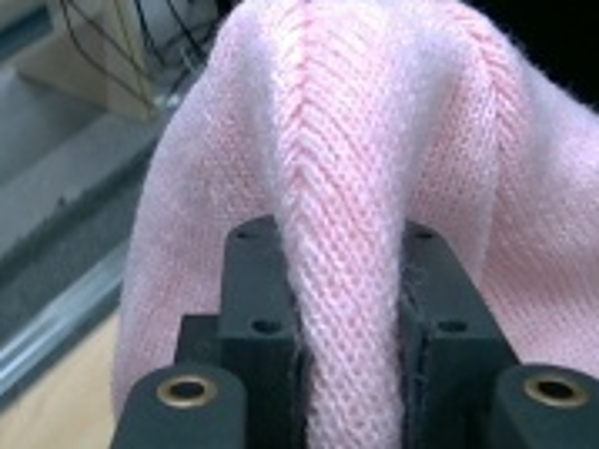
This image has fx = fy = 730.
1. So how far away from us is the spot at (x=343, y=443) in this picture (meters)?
0.08
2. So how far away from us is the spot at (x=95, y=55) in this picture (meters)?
1.73
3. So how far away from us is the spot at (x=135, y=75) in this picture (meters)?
1.78
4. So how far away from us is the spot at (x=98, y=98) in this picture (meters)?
1.88
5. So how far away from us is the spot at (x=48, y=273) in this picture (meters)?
1.47
